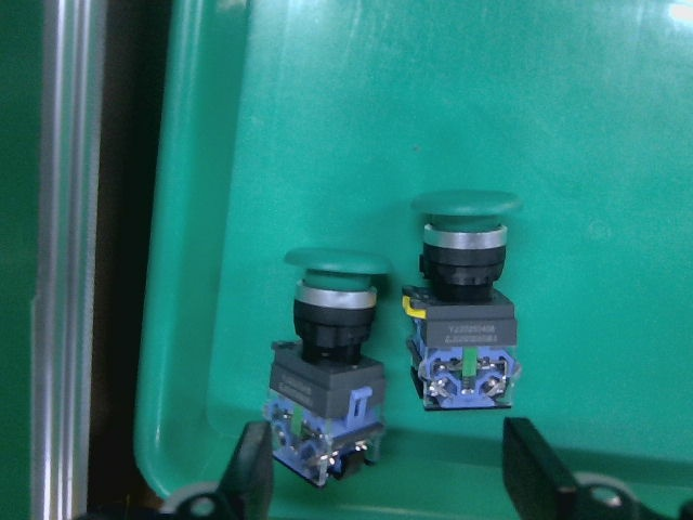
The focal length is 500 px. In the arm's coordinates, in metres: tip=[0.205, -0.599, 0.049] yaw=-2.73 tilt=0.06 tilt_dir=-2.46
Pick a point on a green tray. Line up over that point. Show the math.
Green tray: pixel (314, 114)
Going straight down, the gripper lands at: (376, 406)
Error right in the picture ≈ -0.021 m
Error up in the picture ≈ 0.110 m
Picture right, in the arm's axes = (cos(yaw), sin(yaw)) = (cos(-2.73), sin(-2.73)) = (-0.916, -0.400)
Picture up, in the arm's axes = (-sin(yaw), cos(yaw)) = (0.400, -0.916)
Move = error right × picture right + error up × picture up = -0.021 × (-0.916, -0.400) + 0.110 × (0.400, -0.916) = (0.063, -0.092) m
Target = tip + move = (0.205, -0.599) + (0.063, -0.092) = (0.268, -0.691) m
Length of the move = √(0.063² + (-0.092)²) = 0.112 m
Lined up before moving (within 0.02 m)? 0.112 ≥ 0.02, so no
